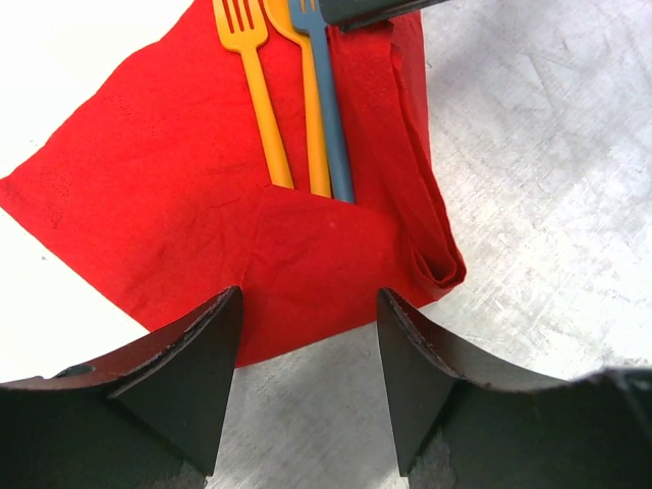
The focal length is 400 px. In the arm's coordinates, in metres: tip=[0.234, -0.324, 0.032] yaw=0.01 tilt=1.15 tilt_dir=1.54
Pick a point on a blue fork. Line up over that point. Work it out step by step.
Blue fork: at (309, 22)
Spot straight below the gripper: (309, 300)
Gap right in the picture ≈ -0.003 m
Gap up in the picture ≈ 0.126 m
Picture right, in the arm's axes = (cos(yaw), sin(yaw)) = (cos(0.01), sin(0.01)) = (1.000, 0.010)
Picture up, in the arm's axes = (-sin(yaw), cos(yaw)) = (-0.010, 1.000)
Move = gap right × picture right + gap up × picture up = -0.003 × (1.000, 0.010) + 0.126 × (-0.010, 1.000) = (-0.004, 0.126) m
New position = tip + move = (0.234, -0.324) + (-0.004, 0.126) = (0.230, -0.198) m
Length of the move = √((-0.004)² + 0.126²) = 0.126 m
Lined up before moving (within 0.02 m)? 0.126 ≥ 0.02, so no
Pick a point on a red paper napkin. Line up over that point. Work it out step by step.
Red paper napkin: at (148, 193)
Spot straight below the gripper: (309, 300)
Gap right in the picture ≈ -0.070 m
Gap up in the picture ≈ 0.045 m
Picture right, in the arm's axes = (cos(yaw), sin(yaw)) = (cos(0.01), sin(0.01)) = (1.000, 0.010)
Picture up, in the arm's axes = (-sin(yaw), cos(yaw)) = (-0.010, 1.000)
Move = gap right × picture right + gap up × picture up = -0.070 × (1.000, 0.010) + 0.045 × (-0.010, 1.000) = (-0.070, 0.044) m
New position = tip + move = (0.234, -0.324) + (-0.070, 0.044) = (0.164, -0.280) m
Length of the move = √((-0.070)² + 0.044²) = 0.083 m
Lined up before moving (within 0.02 m)? 0.083 ≥ 0.02, so no
